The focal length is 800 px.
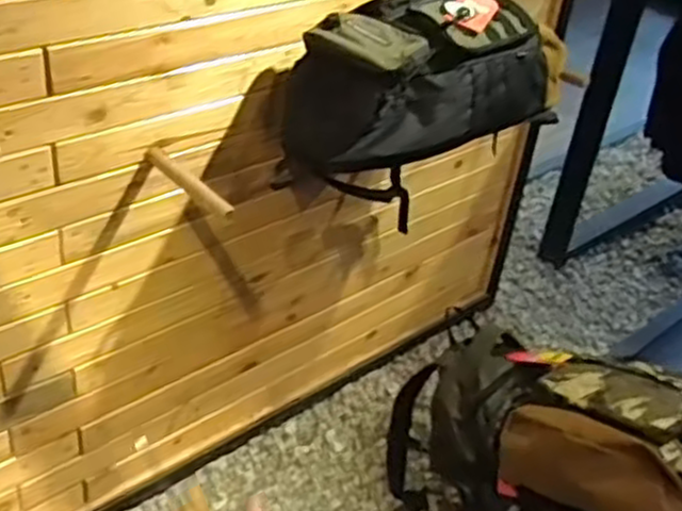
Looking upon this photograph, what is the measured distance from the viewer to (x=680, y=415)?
1.372 meters

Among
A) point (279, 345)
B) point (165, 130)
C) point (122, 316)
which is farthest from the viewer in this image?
point (279, 345)

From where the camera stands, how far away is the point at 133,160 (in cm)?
120.9

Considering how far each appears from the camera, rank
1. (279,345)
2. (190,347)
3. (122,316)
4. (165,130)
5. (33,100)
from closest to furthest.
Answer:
(33,100), (165,130), (122,316), (190,347), (279,345)

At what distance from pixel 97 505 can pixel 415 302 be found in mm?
832

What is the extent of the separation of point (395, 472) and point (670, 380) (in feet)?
2.042

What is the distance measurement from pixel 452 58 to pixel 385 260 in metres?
0.702

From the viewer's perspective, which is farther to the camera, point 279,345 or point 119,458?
point 279,345

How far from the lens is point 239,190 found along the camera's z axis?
139.3 cm

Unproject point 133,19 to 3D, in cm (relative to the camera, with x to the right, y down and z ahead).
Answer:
(-29.0, -33.1, 109.3)

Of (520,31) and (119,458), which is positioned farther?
(119,458)

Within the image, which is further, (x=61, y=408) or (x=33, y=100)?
(x=61, y=408)

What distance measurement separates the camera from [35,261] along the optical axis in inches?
46.73

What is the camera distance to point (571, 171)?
234.9cm

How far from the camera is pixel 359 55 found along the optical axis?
1133mm

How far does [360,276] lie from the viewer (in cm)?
179.3

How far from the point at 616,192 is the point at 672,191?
439 mm

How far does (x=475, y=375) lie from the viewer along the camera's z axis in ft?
5.289

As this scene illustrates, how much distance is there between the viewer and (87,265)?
1266 mm

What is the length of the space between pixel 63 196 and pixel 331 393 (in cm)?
94.7

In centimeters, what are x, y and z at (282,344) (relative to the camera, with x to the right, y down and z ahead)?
(-12.5, 18.9, 174.1)

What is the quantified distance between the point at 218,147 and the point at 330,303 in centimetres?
55.7

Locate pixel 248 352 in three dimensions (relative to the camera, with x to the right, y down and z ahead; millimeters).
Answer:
(-191, 200, 1681)
